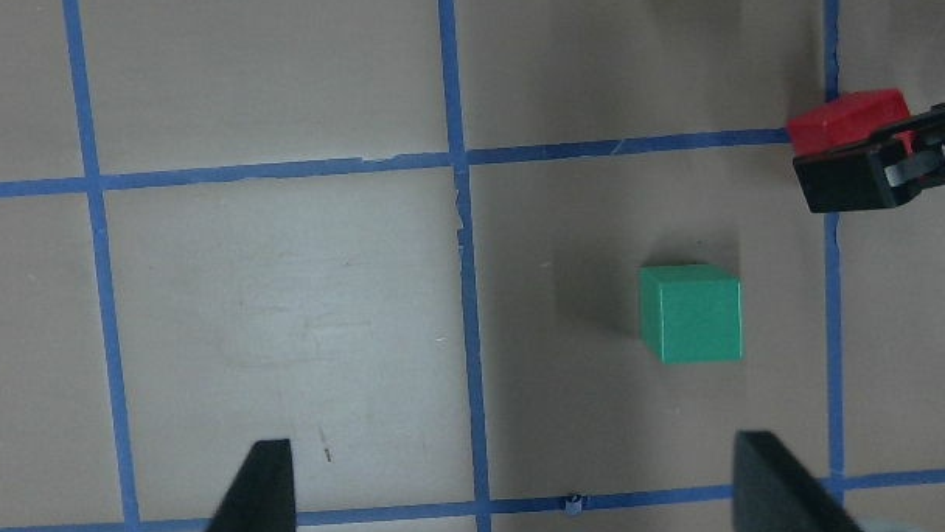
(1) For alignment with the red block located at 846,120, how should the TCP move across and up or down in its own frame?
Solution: right 8.4 in / up 2.7 in
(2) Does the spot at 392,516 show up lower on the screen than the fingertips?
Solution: yes
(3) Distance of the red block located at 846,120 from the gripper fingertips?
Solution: 13.6 in
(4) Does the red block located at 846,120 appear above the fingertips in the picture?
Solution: yes
